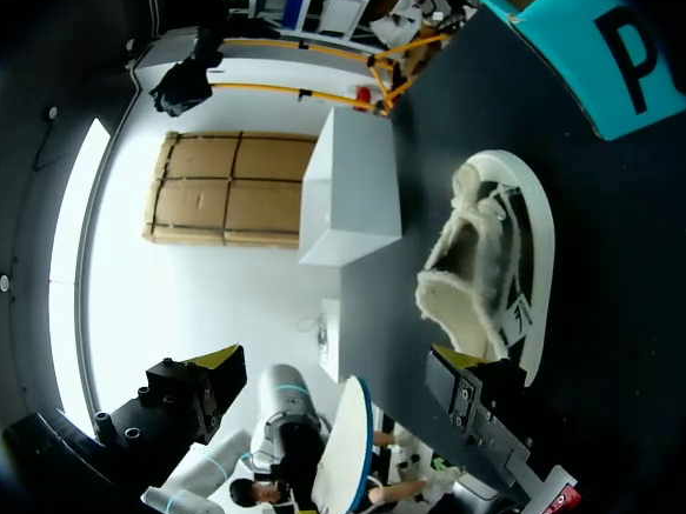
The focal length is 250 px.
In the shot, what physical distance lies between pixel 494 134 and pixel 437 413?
39.6 centimetres

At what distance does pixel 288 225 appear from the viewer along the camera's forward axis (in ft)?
4.913

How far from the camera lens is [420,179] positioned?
1.340ft

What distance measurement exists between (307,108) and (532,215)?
203.8 cm

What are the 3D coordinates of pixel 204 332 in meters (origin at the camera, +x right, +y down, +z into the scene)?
(-0.914, 0.494, 1.402)

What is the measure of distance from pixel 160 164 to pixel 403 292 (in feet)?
5.941

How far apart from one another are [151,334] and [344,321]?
57.87 inches

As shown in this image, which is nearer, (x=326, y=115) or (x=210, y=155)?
(x=210, y=155)

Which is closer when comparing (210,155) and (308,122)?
(210,155)

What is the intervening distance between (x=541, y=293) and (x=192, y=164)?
184.8 centimetres

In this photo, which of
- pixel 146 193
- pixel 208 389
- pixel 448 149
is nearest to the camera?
pixel 208 389

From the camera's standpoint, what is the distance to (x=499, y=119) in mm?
231

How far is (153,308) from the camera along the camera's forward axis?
1.315 metres

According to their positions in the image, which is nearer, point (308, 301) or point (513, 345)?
point (513, 345)

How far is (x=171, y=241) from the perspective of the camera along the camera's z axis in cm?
136.1

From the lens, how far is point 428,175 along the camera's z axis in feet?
1.261

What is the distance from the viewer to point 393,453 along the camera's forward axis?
5.063 feet

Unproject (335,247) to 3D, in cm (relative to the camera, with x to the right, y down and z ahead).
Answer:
(-1.6, -2.1, 54.9)

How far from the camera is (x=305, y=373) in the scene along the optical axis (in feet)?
5.081

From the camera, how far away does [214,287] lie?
1460 mm

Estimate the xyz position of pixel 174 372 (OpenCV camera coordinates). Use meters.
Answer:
(-0.058, 0.040, 0.065)

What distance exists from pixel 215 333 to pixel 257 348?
29.5 centimetres

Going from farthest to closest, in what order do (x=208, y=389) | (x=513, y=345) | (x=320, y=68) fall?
(x=320, y=68) > (x=513, y=345) > (x=208, y=389)
